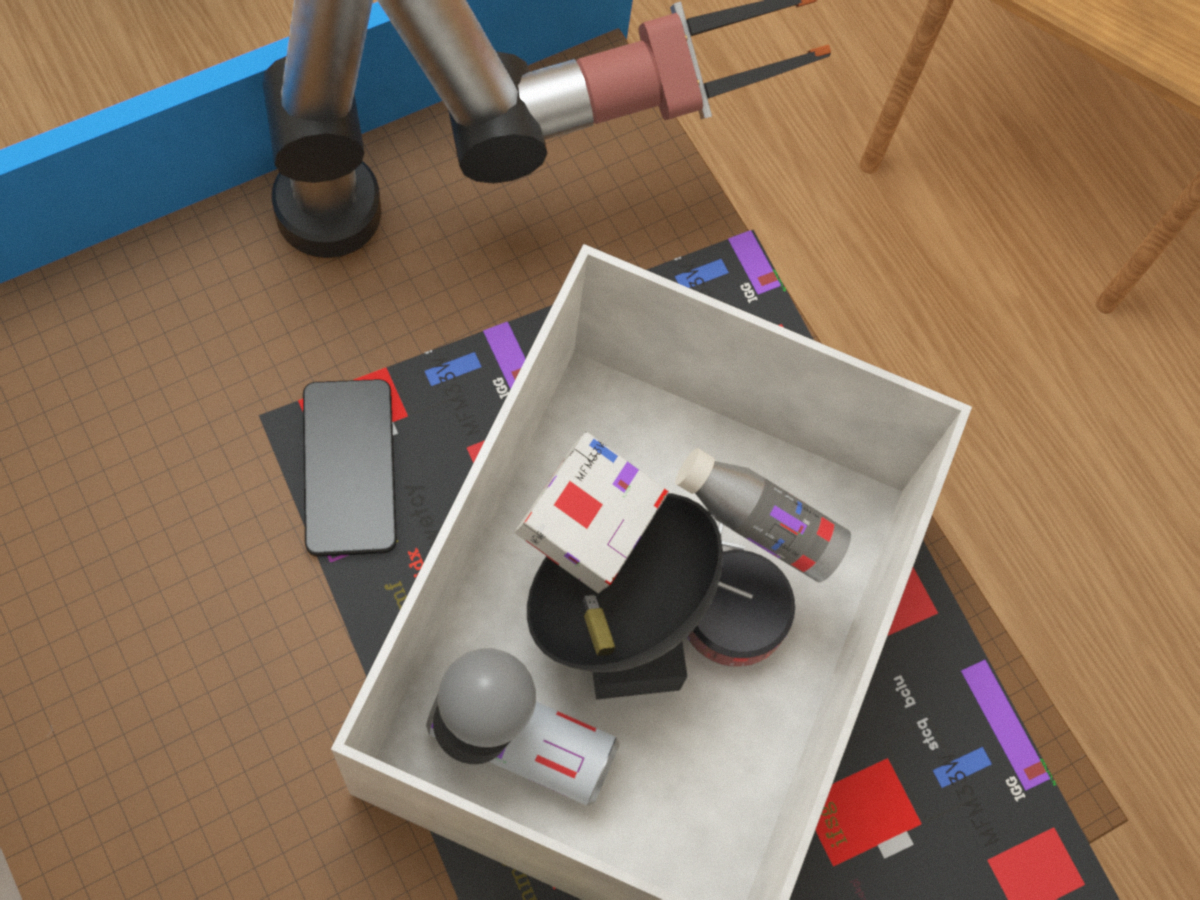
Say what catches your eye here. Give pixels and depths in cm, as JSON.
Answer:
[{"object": "bottle", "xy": [766, 515], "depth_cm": 111.1}, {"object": "box", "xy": [592, 512], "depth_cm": 112.1}]

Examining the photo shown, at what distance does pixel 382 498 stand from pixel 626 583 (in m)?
0.208

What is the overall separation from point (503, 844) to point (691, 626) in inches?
7.56

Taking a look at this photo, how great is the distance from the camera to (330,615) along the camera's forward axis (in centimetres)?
121.1

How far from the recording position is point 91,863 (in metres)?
1.132

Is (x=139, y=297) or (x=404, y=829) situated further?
(x=139, y=297)

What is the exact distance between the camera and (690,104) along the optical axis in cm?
120.0

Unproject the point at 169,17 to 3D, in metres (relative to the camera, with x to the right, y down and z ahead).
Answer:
(-0.610, -0.613, 2.257)

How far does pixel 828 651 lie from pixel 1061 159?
51.02 inches

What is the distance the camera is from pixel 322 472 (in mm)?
1243

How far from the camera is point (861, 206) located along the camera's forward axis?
87.78 inches

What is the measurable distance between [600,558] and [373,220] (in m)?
0.380

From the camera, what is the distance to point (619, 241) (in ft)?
4.426

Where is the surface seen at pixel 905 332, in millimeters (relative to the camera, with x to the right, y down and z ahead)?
(414, -159, 2162)

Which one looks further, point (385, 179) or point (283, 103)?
point (385, 179)

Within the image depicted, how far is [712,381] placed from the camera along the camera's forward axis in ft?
4.090

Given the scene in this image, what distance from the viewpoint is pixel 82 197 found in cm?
124.7

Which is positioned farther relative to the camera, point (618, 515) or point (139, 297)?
point (139, 297)
